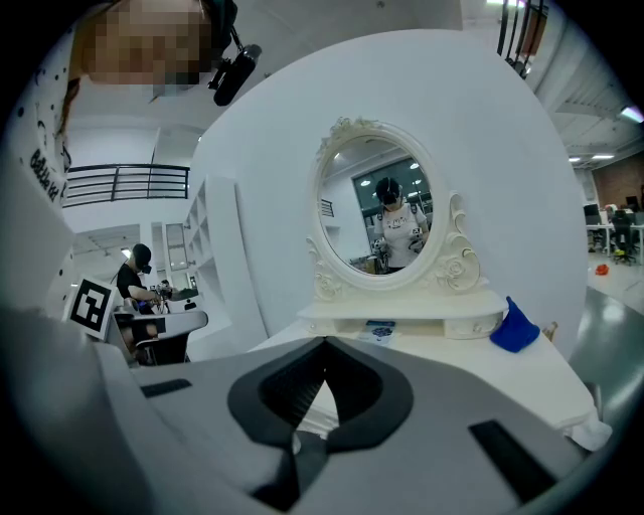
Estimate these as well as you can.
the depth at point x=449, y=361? 27.0 cm
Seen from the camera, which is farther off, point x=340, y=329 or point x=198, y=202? Point x=198, y=202
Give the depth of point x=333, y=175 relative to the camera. 60.9 cm
